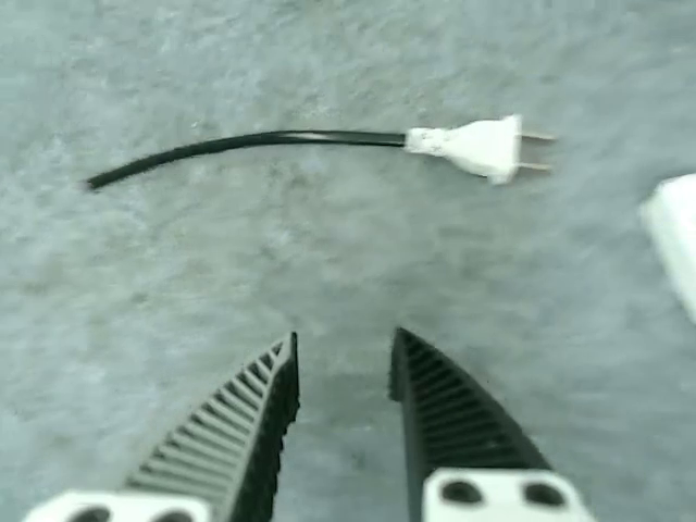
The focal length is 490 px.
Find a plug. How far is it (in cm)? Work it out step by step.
Pixel: (484, 147)
Endpoints: (476, 121), (484, 177)
Span in pixels = sqrt((484 - 476)^2 + (177 - 121)^2) = 57 px
True span ≈ 2.1 cm
Distance = focal length * true span / span in pixels = 490 * 2.1 / 57 = 18.1 cm
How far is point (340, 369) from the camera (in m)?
0.166
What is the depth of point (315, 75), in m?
0.206
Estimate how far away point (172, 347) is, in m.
0.170
